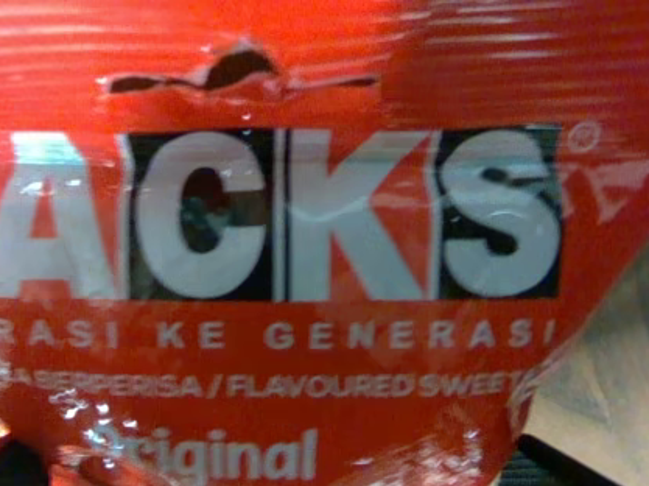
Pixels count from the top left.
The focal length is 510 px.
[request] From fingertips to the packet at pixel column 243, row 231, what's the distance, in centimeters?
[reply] Approximately 5.5 centimeters.
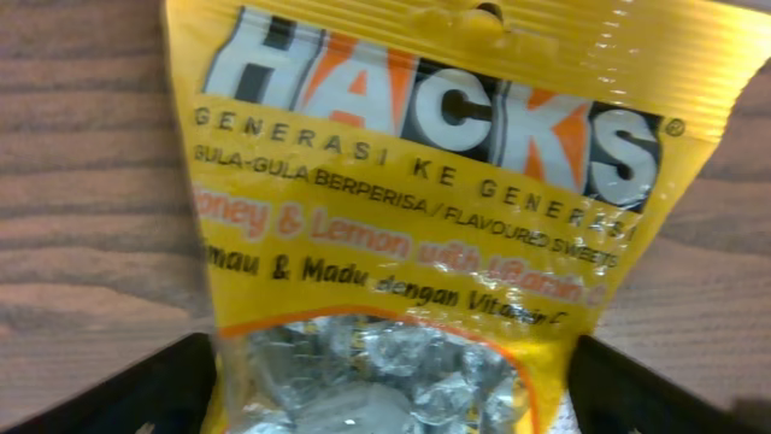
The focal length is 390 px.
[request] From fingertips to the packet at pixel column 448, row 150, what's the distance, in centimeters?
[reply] Approximately 5.2 centimeters.
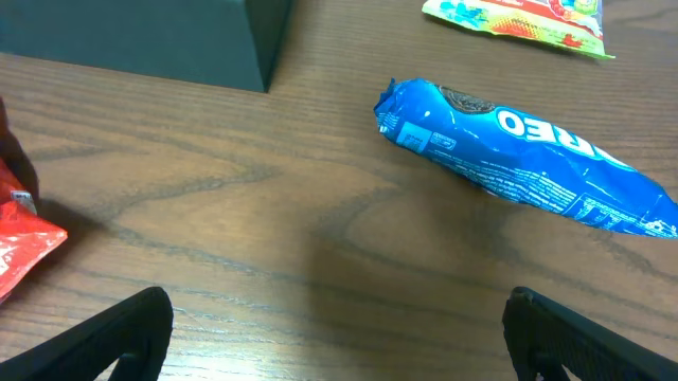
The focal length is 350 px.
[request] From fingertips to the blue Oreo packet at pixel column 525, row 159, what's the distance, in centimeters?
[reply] Approximately 15.2 centimeters.
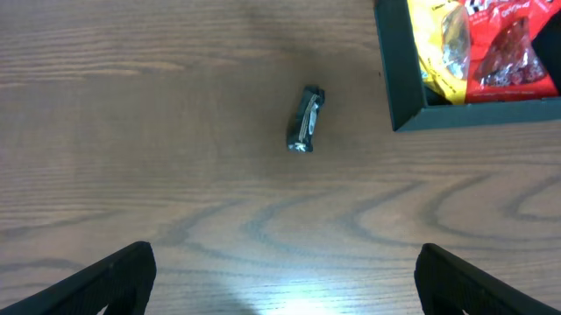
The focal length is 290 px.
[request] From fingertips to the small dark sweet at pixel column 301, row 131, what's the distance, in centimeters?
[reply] Approximately 24.7 centimeters.
